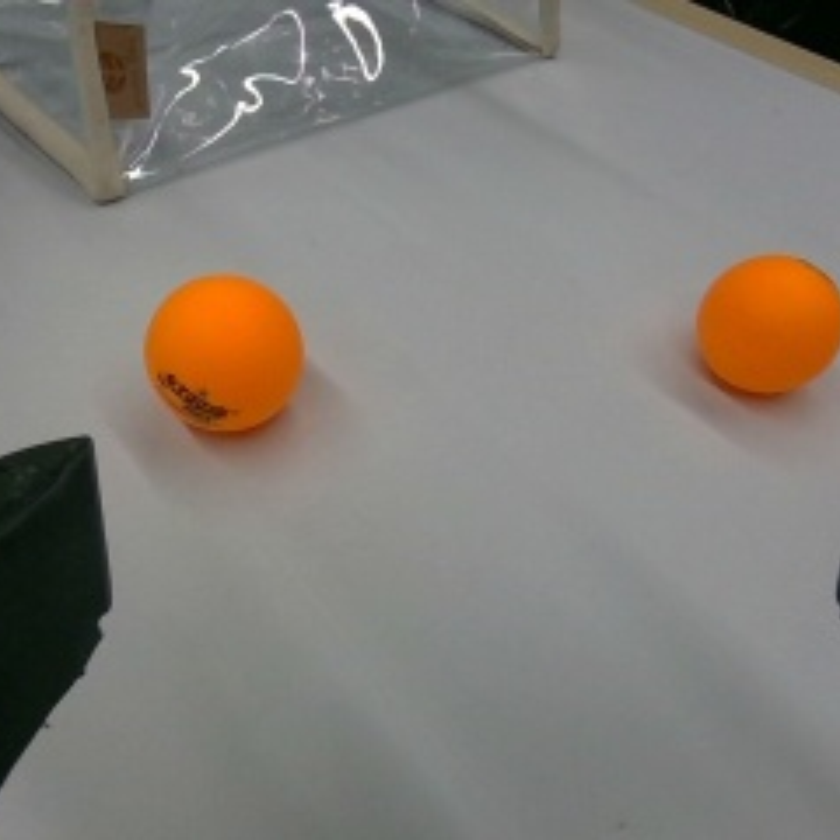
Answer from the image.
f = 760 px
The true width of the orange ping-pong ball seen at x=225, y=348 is 1.5 in.
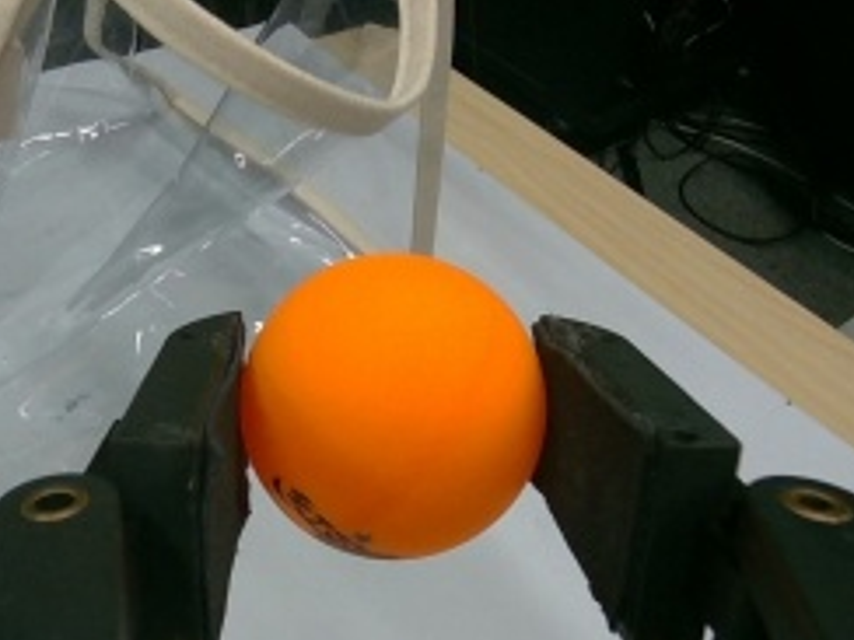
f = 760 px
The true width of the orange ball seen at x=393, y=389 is 1.3 in.
